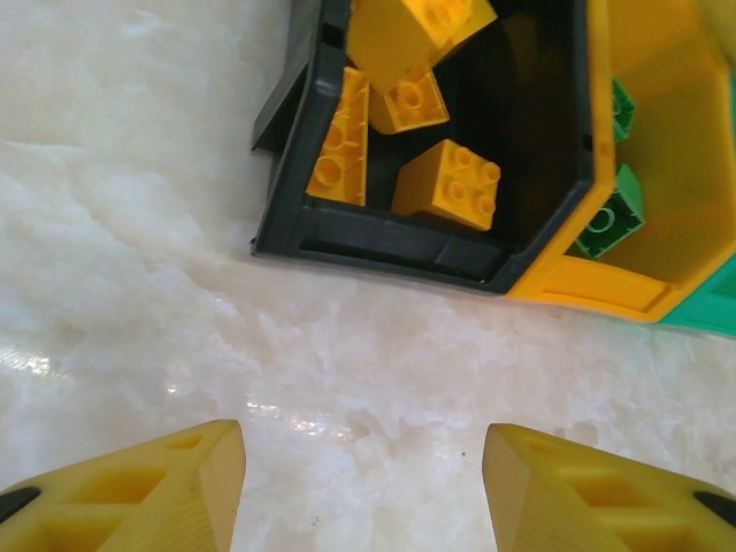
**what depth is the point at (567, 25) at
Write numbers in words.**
nineteen centimetres

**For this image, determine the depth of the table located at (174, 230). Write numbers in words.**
eighteen centimetres

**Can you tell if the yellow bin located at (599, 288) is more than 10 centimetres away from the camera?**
yes

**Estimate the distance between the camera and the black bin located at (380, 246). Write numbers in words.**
eighteen centimetres

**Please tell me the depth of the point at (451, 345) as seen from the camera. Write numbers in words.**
twenty-three centimetres

